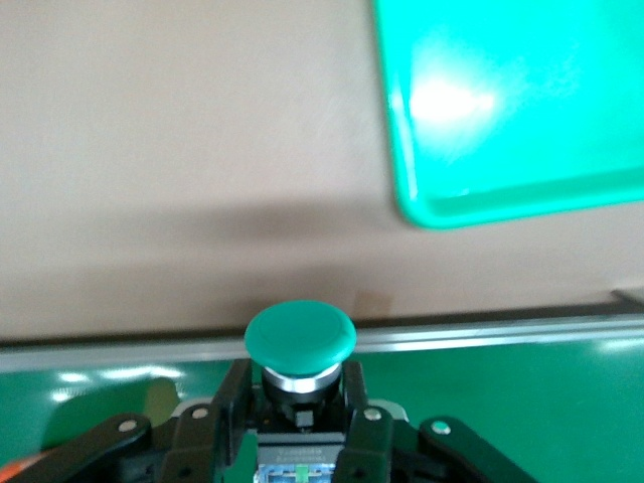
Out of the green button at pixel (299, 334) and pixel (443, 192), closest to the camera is the green button at pixel (299, 334).
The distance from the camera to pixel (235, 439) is 13 cm.
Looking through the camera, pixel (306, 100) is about 28 cm away.
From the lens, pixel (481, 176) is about 28 cm away.
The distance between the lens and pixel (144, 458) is 10 cm.
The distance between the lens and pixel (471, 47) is 27 cm.
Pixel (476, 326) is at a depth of 26 cm.
